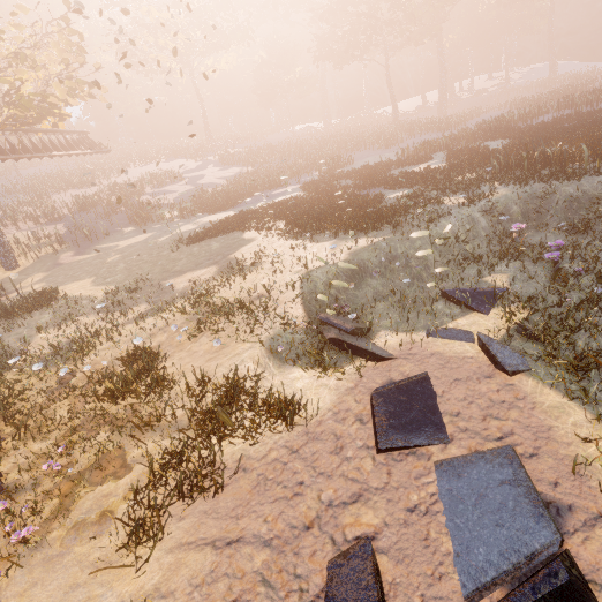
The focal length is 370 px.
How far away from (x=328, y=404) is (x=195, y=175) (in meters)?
38.2

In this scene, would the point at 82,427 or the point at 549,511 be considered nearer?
the point at 549,511

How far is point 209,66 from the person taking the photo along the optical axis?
52.6m

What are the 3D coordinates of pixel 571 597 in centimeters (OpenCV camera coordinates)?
(251, 275, 332)

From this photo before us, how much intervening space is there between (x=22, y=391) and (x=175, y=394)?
17.2 ft

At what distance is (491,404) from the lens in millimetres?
5777

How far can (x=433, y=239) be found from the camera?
10.7 metres

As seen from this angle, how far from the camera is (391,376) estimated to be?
278 inches

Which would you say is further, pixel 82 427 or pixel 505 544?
pixel 82 427

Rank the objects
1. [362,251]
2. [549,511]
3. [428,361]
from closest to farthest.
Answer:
1. [549,511]
2. [428,361]
3. [362,251]

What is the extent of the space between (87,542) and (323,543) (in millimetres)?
3301

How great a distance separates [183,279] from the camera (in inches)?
594

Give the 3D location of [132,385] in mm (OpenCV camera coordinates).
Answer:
(-3742, 1887, 8493)

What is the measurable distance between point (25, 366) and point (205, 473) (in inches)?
330

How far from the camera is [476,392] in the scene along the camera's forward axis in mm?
6083

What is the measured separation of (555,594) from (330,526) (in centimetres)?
247

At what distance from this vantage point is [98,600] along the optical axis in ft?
14.8

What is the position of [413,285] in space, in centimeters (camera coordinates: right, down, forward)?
(317, -44, 1018)

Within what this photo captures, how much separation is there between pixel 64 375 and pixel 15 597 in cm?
635

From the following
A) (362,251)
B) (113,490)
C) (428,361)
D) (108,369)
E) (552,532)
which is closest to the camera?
(552,532)

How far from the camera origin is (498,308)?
8.12 m

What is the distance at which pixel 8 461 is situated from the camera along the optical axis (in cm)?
752

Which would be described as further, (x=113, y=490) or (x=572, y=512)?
(x=113, y=490)
